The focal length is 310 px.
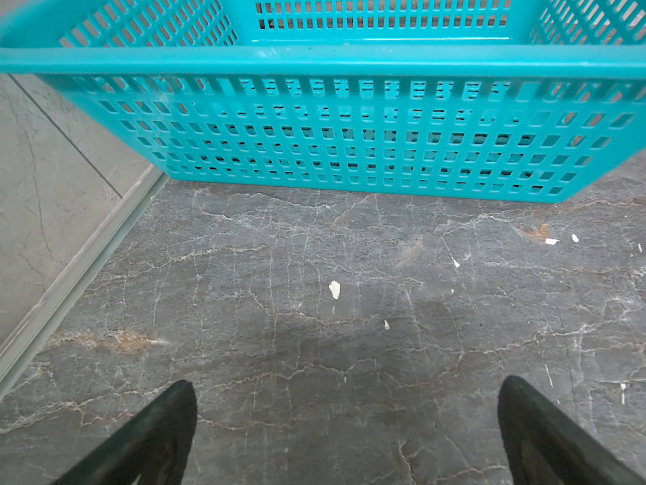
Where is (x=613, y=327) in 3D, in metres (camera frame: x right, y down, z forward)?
(0.143, 0.039, 0.142)

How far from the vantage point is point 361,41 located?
31.0 cm

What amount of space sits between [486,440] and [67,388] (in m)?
0.203

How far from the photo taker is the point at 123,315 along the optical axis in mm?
188

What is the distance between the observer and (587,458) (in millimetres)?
58

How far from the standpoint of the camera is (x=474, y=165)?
161mm

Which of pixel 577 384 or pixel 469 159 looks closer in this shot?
pixel 577 384

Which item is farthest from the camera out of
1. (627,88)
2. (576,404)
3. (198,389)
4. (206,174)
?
(206,174)

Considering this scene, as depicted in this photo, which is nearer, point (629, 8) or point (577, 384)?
point (577, 384)

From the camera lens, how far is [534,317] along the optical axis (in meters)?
0.151

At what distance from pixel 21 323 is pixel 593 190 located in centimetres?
38.3

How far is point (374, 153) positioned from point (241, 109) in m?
0.073

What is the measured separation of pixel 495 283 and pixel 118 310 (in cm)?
21.4

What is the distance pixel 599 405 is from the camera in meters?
0.127

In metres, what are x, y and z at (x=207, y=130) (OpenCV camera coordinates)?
(-0.063, -0.058, 0.175)

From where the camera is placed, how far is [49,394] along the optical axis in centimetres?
17.0

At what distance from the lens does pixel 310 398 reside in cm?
14.8

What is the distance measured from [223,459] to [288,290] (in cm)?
7.7

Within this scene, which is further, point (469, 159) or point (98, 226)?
point (98, 226)

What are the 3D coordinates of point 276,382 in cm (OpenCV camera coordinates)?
(-2.1, 6.3, 15.4)

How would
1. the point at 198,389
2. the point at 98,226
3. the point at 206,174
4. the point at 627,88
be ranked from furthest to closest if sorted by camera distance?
the point at 98,226 > the point at 206,174 > the point at 198,389 > the point at 627,88

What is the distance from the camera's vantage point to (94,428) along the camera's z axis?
0.518 ft

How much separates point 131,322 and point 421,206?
0.184m
